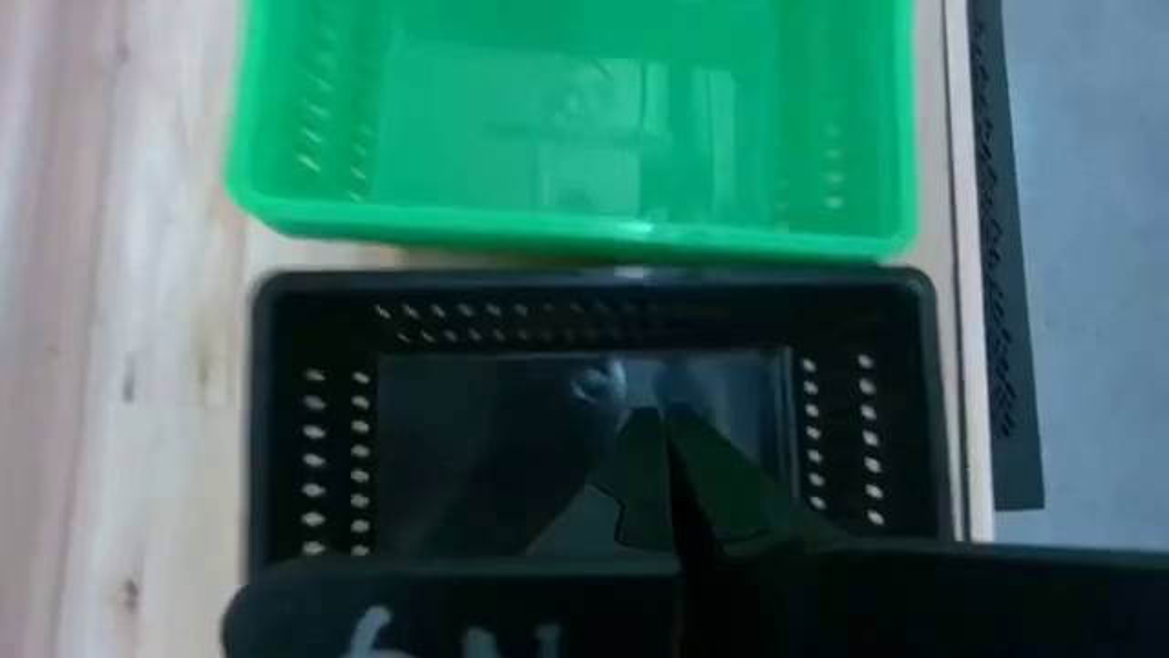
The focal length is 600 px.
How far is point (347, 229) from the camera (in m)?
0.126
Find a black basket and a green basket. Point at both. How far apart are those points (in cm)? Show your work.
Black basket: at (822, 335), depth: about 17.2 cm
Green basket: at (647, 128), depth: about 20.1 cm
Offset across the image: about 8.5 cm
Depth offset = 20.1 - 17.2 = 2.9 cm
Straight-line distance = sqrt(offset across the image^2 + depth offset^2) = sqrt(8.5^2 + 2.9^2) = 9.0 cm
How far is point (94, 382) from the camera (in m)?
0.221
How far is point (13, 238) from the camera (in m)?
0.224
